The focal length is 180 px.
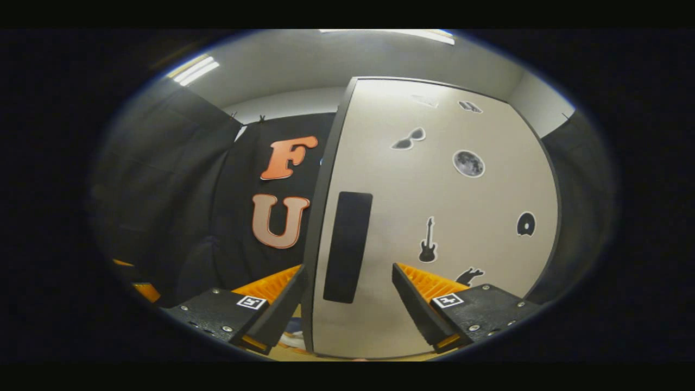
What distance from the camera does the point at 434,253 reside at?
16.8 centimetres

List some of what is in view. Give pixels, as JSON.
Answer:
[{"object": "black vertical handle", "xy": [347, 246]}]

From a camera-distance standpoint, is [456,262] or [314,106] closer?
[456,262]

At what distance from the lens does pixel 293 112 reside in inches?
59.92

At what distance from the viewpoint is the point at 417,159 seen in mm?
201

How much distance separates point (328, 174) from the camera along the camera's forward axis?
0.22 meters

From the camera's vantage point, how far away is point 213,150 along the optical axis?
0.77 m

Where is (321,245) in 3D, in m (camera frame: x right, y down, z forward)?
(-0.032, 0.061, 0.197)

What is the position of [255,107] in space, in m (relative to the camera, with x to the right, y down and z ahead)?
(-1.146, -1.285, 1.624)

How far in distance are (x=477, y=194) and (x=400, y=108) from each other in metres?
0.19

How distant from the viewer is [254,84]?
1.46 meters

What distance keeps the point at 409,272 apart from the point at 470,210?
0.12 m

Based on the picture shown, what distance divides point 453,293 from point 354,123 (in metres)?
0.26

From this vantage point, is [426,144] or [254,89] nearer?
[426,144]

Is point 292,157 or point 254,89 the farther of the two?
point 254,89

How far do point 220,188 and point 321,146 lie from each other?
0.65 metres

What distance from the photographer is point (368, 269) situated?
0.583 ft

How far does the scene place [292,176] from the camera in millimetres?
785
